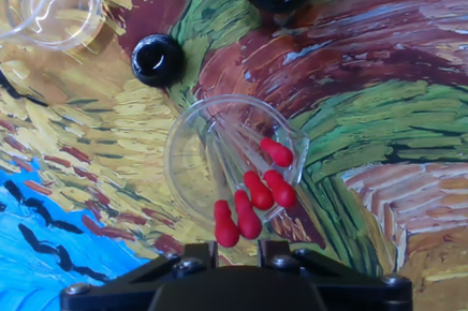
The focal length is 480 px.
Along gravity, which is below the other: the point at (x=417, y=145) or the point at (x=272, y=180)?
The point at (x=417, y=145)
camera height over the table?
Roughly 16.0 inches
